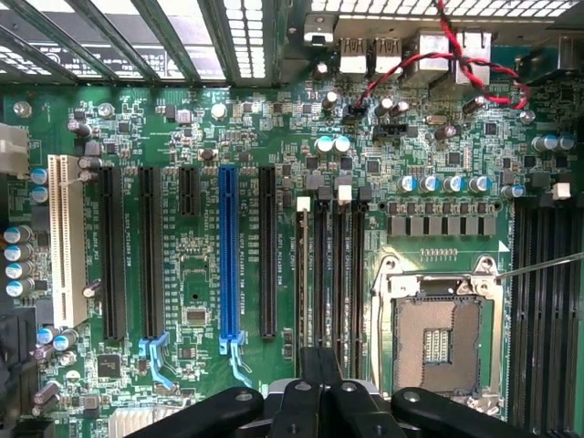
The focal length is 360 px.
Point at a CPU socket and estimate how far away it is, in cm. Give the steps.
Location: (435, 342)
Edge pixels: (394, 346), (478, 345)
Apparent span = sqrt((478 - 394)**2 + (346 - 345)**2) = 84 px
Actual span ~ 5.0 cm
Depth = focal length * actual span / apparent span = 360 * 5.0 / 84 = 21.4 cm
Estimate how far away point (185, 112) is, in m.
0.189
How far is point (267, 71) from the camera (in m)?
0.171
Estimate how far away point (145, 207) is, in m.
0.184
